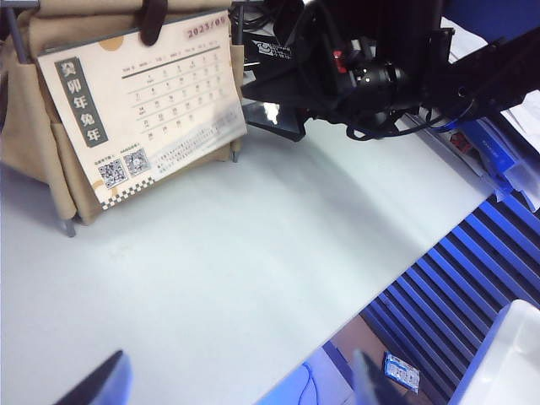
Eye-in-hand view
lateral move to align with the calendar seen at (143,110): Left 98 millimeters.
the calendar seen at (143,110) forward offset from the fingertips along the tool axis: 234 millimeters.
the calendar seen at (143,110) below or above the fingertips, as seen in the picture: Above.
